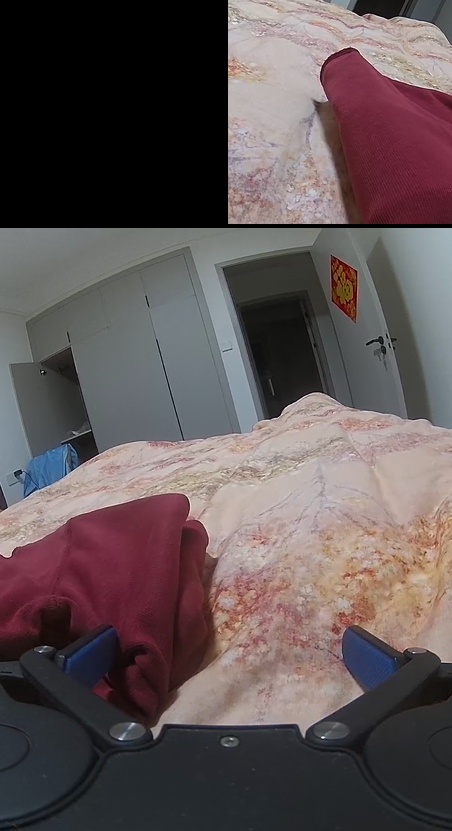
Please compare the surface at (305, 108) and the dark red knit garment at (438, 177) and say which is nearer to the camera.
the dark red knit garment at (438, 177)

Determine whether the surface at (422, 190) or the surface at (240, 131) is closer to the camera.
the surface at (422, 190)

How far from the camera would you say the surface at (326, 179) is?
21.2 cm

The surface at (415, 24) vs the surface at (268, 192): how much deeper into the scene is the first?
140.1 cm

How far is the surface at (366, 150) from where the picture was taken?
19.5 cm

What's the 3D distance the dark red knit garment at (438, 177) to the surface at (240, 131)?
14.3 cm

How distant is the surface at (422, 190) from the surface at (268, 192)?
9.0 cm

